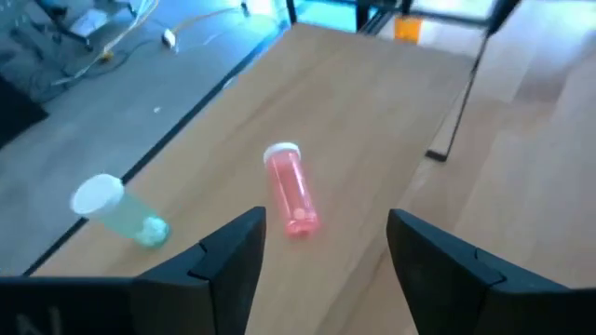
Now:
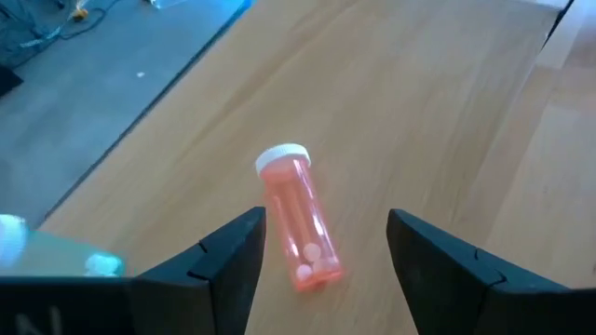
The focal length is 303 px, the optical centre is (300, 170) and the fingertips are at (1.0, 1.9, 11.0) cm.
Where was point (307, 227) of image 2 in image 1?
[297, 197]
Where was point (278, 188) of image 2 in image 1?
[278, 171]
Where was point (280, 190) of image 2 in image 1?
[279, 172]
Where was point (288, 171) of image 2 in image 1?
[284, 160]
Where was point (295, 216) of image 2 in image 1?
[289, 190]
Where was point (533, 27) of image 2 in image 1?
[459, 70]
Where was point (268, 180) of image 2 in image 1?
[271, 165]
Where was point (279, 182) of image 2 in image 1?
[278, 167]
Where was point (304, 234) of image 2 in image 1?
[294, 202]
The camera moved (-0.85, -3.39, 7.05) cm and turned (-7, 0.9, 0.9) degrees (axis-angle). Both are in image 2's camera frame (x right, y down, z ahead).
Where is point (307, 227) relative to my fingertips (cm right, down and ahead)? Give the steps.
In image 1: (297, 197)
Lens distortion: small
Without the rotation = (297, 197) rotated by (7, -0.9, -0.9) degrees = (292, 160)
Shift in y = 160 − 227 = -67 px
Pixels from centre = 160 − 170 = -10 px
Depth = (focal length × move down − pixels from centre × move ahead) ÷ shift = (303 × (-3.39) − (-10) × 7.05) ÷ (-67) = (-1027.17 − (-70.5)) ÷ (-67) = -956.67 ÷ (-67) = 14.3 cm
Right of the camera = (x − centre x) × depth ÷ focal length = (307 − 300) × 14.3 ÷ 303 = 0.3 cm
Down from the camera = (y − centre y) × depth ÷ focal length = (227 − 170) × 14.3 ÷ 303 = 2.7 cm
Offset = (right, down, depth) − fingertips = (0.3, 2.7, 14.3) − (1.0, 1.9, 11.0) = (-0.7, 0.8, 3.3) cm
Would the fingertips close on that exact spot? no
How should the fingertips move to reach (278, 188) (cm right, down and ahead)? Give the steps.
In image 1: (278, 171)
Lens distortion: small
Without the rotation = (278, 171) rotated by (7, -0.9, -0.9) degrees = (273, 134)
Shift in y = 134 − 188 = -54 px
Pixels from centre = 134 − 170 = -36 px
Depth = (focal length × move down − pixels from centre × move ahead) ÷ shift = (303 × (-3.39) − (-36) × 7.05) ÷ (-54) = (-1027.17 − (-253.8)) ÷ (-54) = -773.37 ÷ (-54) = 14.3 cm
Right of the camera = (x − centre x) × depth ÷ focal length = (278 − 300) × 14.3 ÷ 303 = -1.0 cm
Down from the camera = (y − centre y) × depth ÷ focal length = (188 − 170) × 14.3 ÷ 303 = 0.8 cm
Offset = (right, down, depth) − fingertips = (-1.0, 0.8, 14.3) − (1.0, 1.9, 11.0) = (-2.0, -1.1, 3.3) cm
Would the fingertips close on that exact spot? no
